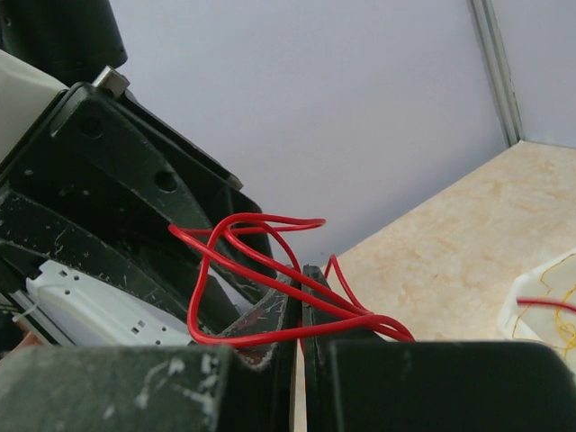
1. Is the spot at pixel (236, 147) nearer the camera than the spot at pixel (27, 130), or is it the reverse?
Pretty sure it's the spot at pixel (27, 130).
2. Please tell me the depth of the spot at pixel (256, 189) as seen from the camera. I need it in millimeters.
Close to 758 millimetres.
3. Between the spot at pixel (236, 147) and the spot at pixel (478, 162), how far is it? I need it in millimeters.
Looks like 548 millimetres.
4. Is the spot at pixel (487, 334) more in the foreground than the spot at pixel (478, 162)?
yes
5. Find the depth of the spot at pixel (111, 172). I need it in millimeters.
Maybe 155 millimetres.
6. Estimate the distance between the camera and the spot at pixel (306, 255). I need it in millimeters.
Approximately 826 millimetres.
7. Estimate the distance that separates the spot at pixel (111, 172) and the spot at pixel (306, 255). I need it in millimeters.
Somewhere around 687 millimetres.
